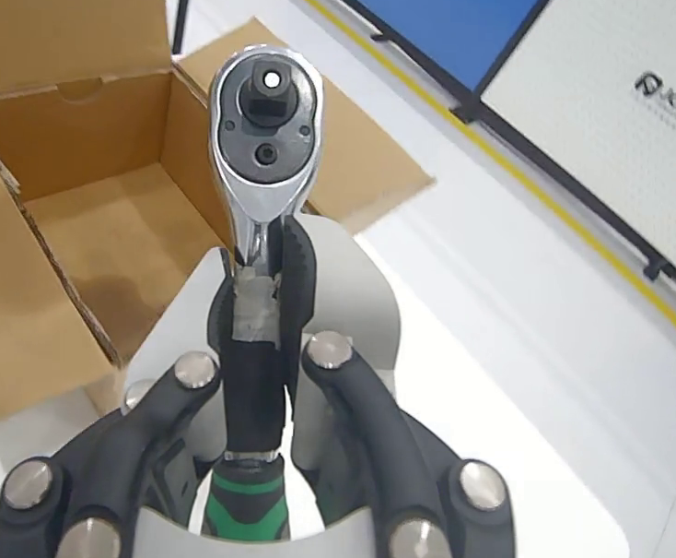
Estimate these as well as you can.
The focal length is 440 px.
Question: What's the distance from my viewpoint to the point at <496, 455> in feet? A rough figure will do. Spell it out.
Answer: Two feet.

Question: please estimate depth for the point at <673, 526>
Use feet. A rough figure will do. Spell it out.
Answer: Five feet.

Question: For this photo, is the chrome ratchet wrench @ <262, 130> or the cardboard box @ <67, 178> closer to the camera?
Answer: The chrome ratchet wrench.

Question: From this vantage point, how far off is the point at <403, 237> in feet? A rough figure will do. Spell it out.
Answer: Six feet.

